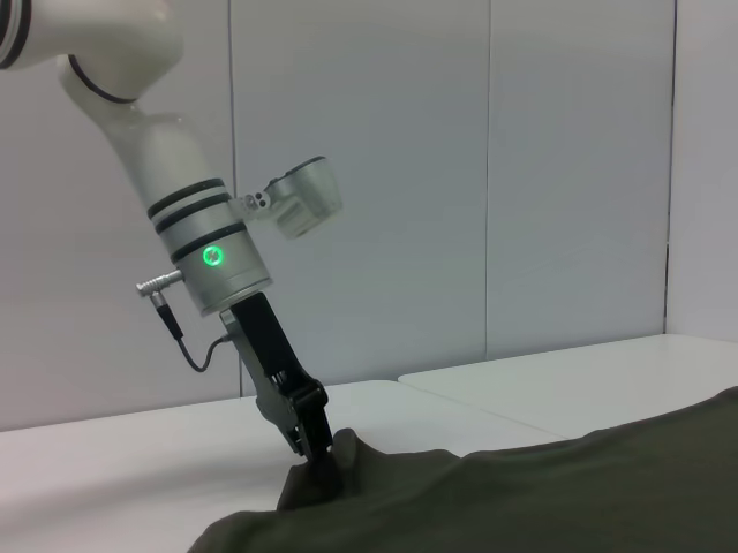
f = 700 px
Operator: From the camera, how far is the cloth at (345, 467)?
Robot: It's 56.5 cm away.
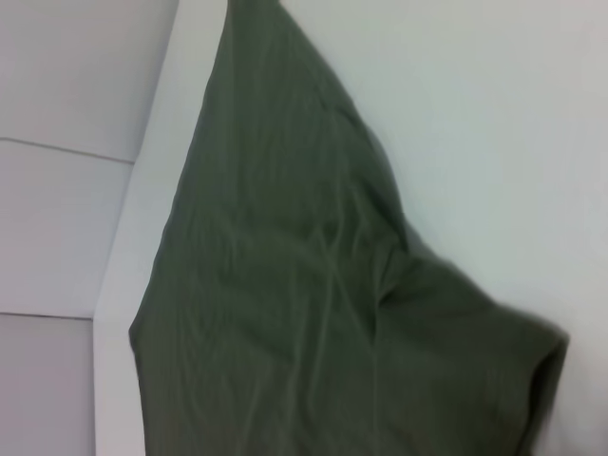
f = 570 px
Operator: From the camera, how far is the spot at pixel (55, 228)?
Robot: It's 108.0 cm away.
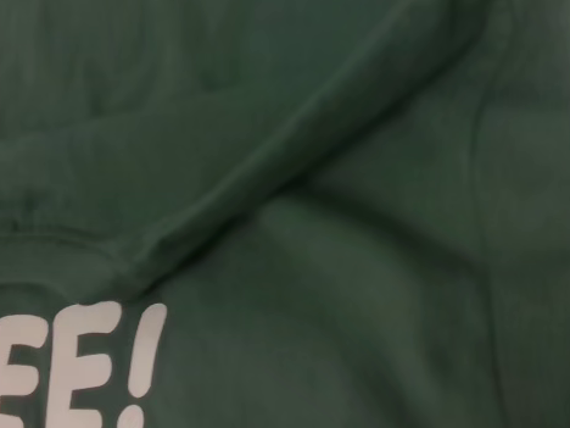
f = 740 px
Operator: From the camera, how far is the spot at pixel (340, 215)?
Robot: It's 26.0 cm away.
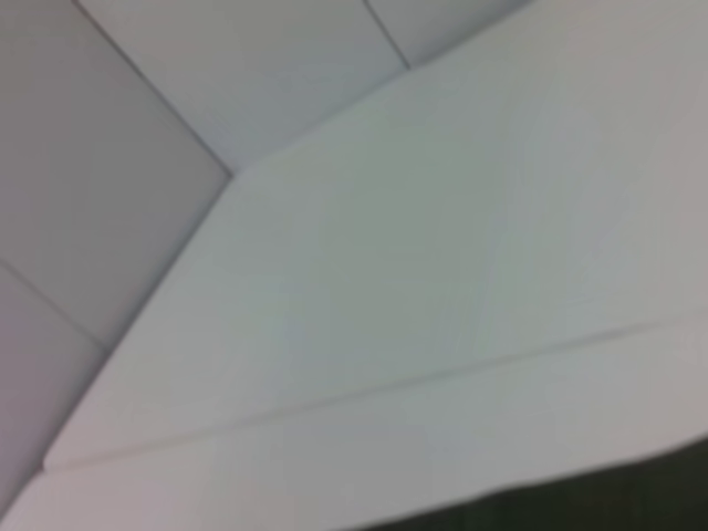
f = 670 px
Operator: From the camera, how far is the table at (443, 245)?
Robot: It's 55.8 cm away.
